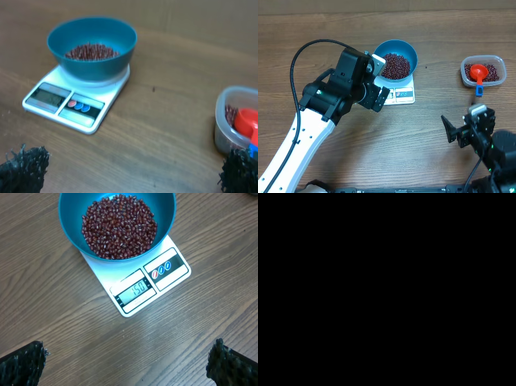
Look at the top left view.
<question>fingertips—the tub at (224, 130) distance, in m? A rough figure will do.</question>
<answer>0.21 metres</answer>
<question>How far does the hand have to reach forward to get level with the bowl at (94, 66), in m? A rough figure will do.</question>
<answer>0.22 metres</answer>
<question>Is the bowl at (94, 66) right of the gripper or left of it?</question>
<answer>left</answer>
